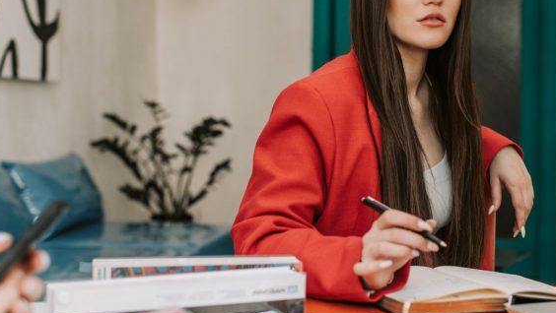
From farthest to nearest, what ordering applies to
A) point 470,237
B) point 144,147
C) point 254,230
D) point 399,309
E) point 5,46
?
point 144,147, point 5,46, point 470,237, point 254,230, point 399,309

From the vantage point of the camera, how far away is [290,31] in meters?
4.78

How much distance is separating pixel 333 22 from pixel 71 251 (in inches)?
93.3

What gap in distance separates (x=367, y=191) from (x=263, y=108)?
3402 mm

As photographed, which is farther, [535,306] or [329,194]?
[329,194]

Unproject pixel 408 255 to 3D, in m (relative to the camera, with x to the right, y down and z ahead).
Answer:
(0.17, 0.13, 1.03)

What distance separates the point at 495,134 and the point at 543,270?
3.09 meters

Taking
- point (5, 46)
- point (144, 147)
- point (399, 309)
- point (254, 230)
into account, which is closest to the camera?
point (399, 309)

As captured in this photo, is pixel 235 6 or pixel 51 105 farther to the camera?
pixel 235 6

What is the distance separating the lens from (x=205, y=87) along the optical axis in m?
4.87

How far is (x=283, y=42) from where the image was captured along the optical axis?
4.79 metres

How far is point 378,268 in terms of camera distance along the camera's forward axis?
1.05 m

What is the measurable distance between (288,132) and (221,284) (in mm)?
521

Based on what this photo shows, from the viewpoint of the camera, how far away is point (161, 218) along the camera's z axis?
13.9ft

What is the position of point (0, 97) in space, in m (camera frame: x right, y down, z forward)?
(-1.06, -0.23, 3.25)

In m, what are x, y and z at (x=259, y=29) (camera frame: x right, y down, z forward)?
(-0.11, -0.75, 4.81)

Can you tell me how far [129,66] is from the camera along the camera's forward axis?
4499mm

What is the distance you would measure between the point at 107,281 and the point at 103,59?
3.41 metres

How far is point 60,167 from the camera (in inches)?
136

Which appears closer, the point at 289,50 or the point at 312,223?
the point at 312,223

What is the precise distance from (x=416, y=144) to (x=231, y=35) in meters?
3.44

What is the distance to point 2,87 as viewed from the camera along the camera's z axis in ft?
10.7

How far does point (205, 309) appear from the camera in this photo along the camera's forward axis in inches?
37.3
